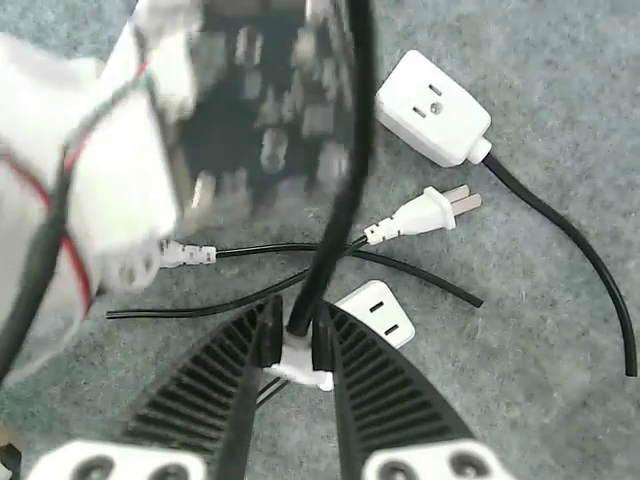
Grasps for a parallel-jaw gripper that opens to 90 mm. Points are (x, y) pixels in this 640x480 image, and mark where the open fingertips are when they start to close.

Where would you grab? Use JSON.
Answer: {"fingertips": [[365, 188], [460, 253]]}

